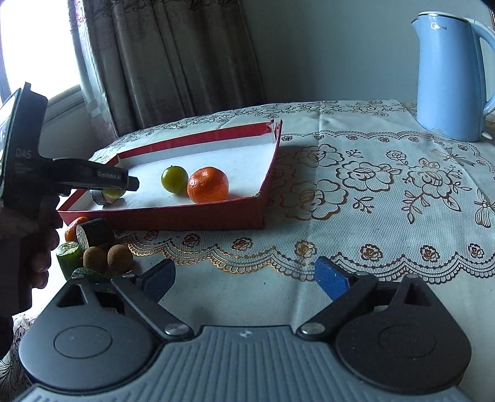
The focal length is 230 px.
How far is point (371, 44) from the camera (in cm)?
71.2
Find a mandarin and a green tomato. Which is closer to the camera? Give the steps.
Mandarin: at (208, 183), depth ≈ 23.0 cm
Green tomato: at (174, 177), depth ≈ 27.4 cm
Comparison: 23.0 < 27.4
Closer to the camera: mandarin
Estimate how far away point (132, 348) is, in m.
0.04
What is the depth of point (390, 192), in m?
0.20
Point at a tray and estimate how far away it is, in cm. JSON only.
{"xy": [244, 151], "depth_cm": 34.2}
